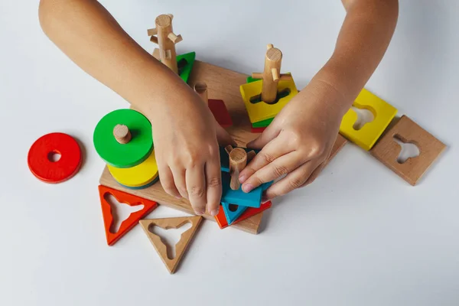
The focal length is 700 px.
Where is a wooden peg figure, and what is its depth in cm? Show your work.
Pixel: (271, 74)
Edges: (268, 103), (271, 44)
Apparent size = √((271 − 268)² + (103 − 44)²) = 59 px
True size ≈ 5.7 cm
Distance from the camera = focal length × true size ÷ apparent size = 700 × 5.7 ÷ 59 = 67.6 cm
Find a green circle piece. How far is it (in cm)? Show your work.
Pixel: (129, 148)
Edges: (94, 144), (151, 132)
Apparent size = √((151 − 94)² + (144 − 132)²) = 58 px
True size ≈ 5.7 cm
Distance from the camera = focal length × true size ÷ apparent size = 700 × 5.7 ÷ 58 = 68.8 cm
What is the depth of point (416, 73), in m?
0.764
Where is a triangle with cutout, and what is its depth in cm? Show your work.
Pixel: (180, 242)
Edges: (158, 254), (187, 216)
Apparent size = √((187 − 158)² + (254 − 216)²) = 48 px
True size ≈ 4.5 cm
Distance from the camera = focal length × true size ÷ apparent size = 700 × 4.5 ÷ 48 = 65.6 cm
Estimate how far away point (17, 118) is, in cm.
73.7
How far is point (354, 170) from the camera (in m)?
0.716
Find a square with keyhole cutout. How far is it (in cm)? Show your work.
Pixel: (408, 136)
Edges: (375, 144), (438, 155)
Apparent size = √((438 − 375)² + (155 − 144)²) = 64 px
True size ≈ 6.6 cm
Distance from the camera = focal length × true size ÷ apparent size = 700 × 6.6 ÷ 64 = 72.2 cm
